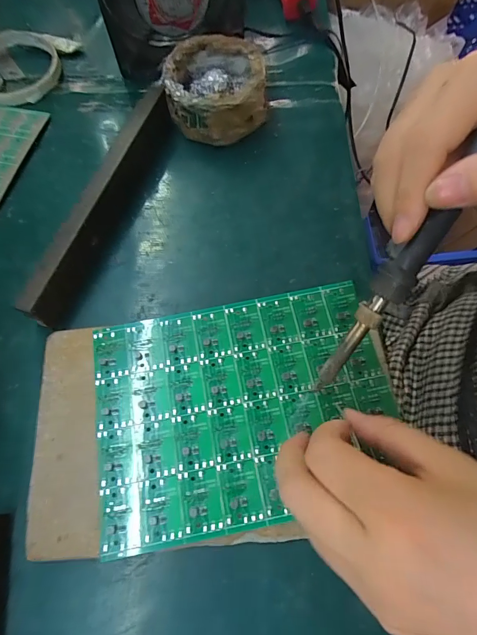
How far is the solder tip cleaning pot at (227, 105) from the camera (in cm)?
31.7
